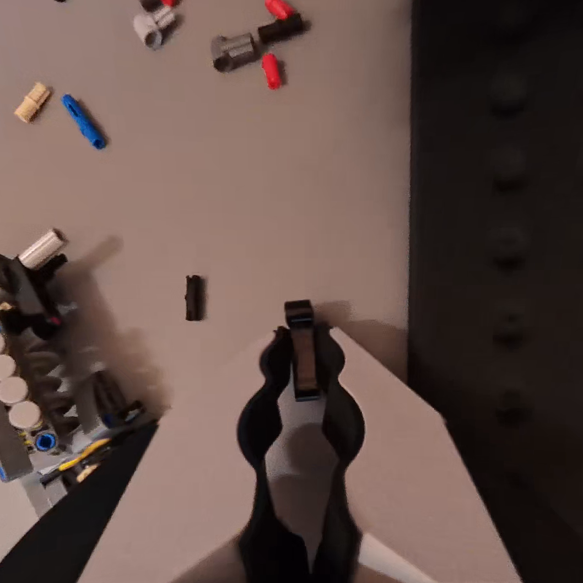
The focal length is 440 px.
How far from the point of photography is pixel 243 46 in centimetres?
17.9

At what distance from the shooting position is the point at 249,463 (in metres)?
0.08

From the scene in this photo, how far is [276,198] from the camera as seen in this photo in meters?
0.17

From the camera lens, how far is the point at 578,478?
0.11 m

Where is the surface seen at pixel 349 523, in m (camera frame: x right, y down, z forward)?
(0.010, 0.039, 0.067)

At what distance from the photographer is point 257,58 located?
18.4 centimetres

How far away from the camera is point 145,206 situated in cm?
18.0

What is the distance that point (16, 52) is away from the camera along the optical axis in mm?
210

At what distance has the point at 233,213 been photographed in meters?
0.17

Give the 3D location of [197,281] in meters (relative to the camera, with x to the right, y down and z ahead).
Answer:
(-0.033, -0.001, 0.164)

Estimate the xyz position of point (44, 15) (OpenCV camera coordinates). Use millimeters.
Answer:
(-98, -105, 210)

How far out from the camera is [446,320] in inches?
5.04
